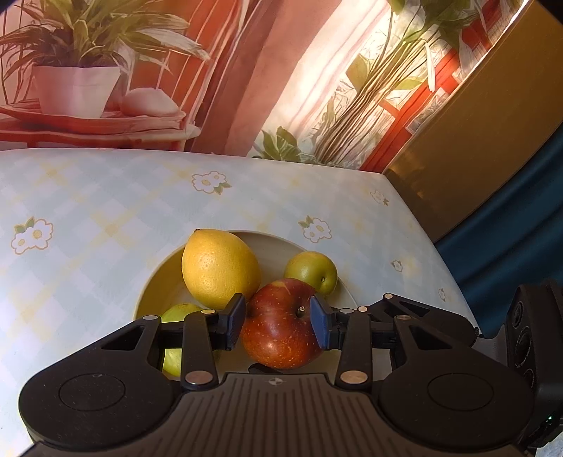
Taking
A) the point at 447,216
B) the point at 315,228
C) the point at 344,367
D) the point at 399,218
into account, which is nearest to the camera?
the point at 344,367

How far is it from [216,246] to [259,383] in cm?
12.3

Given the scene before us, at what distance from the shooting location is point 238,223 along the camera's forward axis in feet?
0.888

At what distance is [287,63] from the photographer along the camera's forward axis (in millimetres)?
343

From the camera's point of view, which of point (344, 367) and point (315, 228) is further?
point (315, 228)

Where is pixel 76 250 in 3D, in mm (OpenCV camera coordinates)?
(-167, 10, 174)

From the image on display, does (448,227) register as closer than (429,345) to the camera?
No

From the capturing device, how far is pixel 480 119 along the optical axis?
18.24 inches

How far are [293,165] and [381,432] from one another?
0.382m

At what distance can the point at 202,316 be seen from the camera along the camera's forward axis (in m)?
0.098

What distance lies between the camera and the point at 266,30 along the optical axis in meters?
0.281

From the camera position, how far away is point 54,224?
0.569ft

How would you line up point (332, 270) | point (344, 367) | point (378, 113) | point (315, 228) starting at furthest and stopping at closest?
point (378, 113) → point (315, 228) → point (332, 270) → point (344, 367)

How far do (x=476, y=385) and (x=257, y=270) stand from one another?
15.5 centimetres

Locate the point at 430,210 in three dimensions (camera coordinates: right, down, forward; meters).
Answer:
(0.464, -0.083, 0.694)

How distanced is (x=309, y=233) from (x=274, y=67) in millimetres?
263

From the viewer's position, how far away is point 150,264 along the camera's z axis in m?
0.202

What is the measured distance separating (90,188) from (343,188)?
35.4cm

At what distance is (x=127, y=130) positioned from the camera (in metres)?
0.329

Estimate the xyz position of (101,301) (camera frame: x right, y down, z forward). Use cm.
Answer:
(-13.2, 4.8, 16.4)

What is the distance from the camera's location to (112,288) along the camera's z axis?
6.87 inches

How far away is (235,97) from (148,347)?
395 millimetres

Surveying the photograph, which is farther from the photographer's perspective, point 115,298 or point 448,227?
point 448,227
